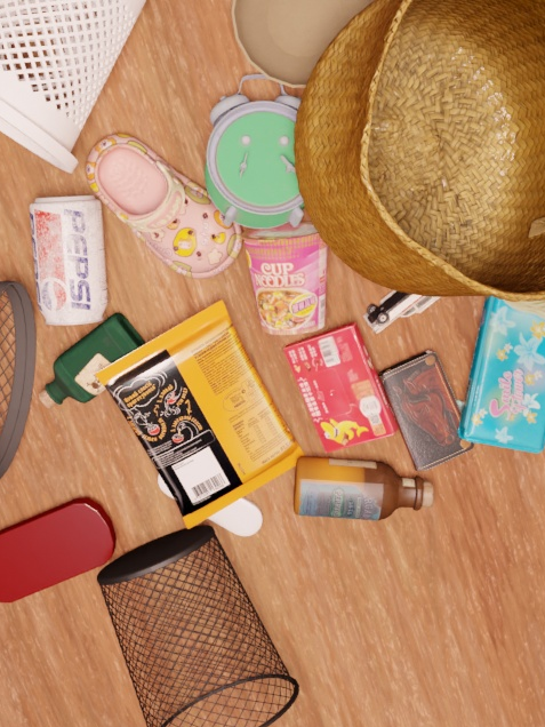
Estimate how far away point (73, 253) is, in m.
1.116
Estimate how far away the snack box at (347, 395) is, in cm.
118.1
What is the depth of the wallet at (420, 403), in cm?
118.1
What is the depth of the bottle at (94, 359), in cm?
118.9
